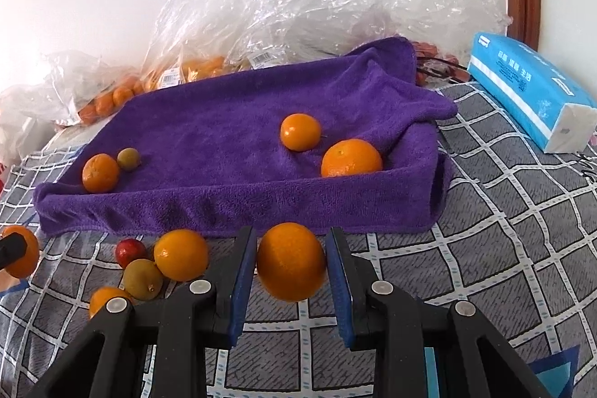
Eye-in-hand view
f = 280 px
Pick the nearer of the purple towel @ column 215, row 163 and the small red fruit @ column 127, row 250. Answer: The small red fruit.
